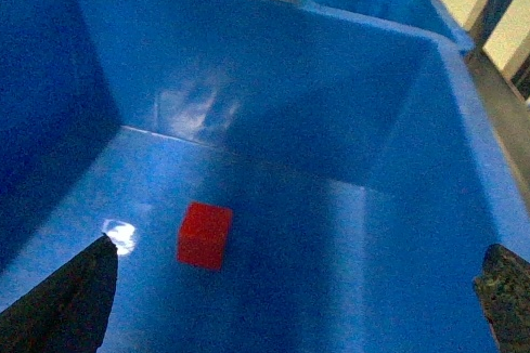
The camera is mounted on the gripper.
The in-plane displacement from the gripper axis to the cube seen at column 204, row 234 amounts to 5.4 centimeters left and 14.4 centimeters down.
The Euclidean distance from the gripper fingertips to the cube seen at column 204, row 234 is 23.5 centimeters.
